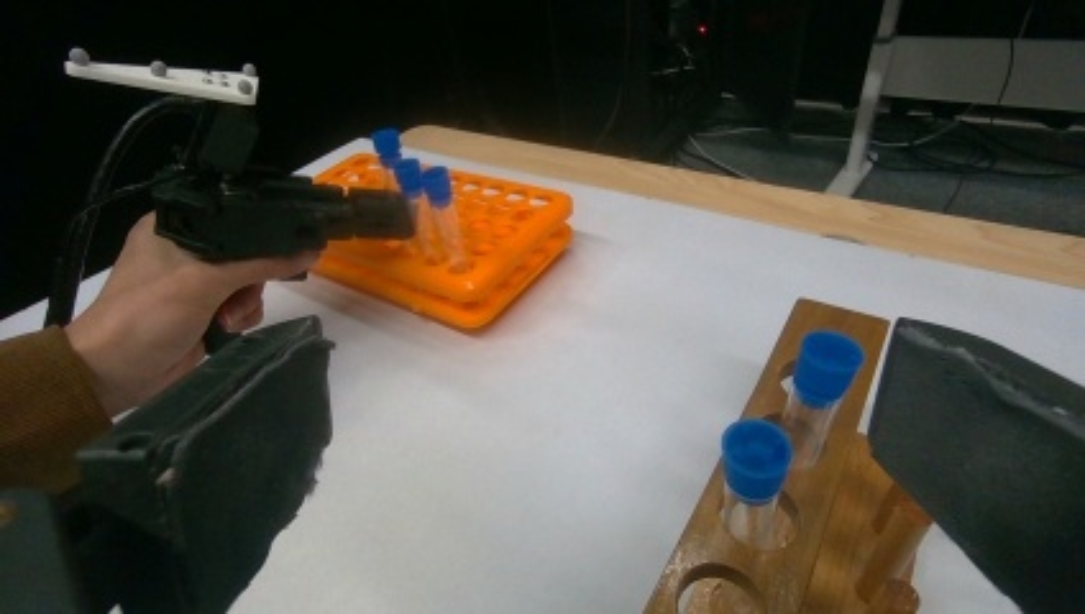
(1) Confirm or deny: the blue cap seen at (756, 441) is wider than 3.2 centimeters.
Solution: No.
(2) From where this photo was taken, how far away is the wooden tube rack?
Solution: Roughly 15.6 centimeters.
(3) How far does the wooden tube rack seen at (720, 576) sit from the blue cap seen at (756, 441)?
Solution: Roughly 4.5 centimeters.
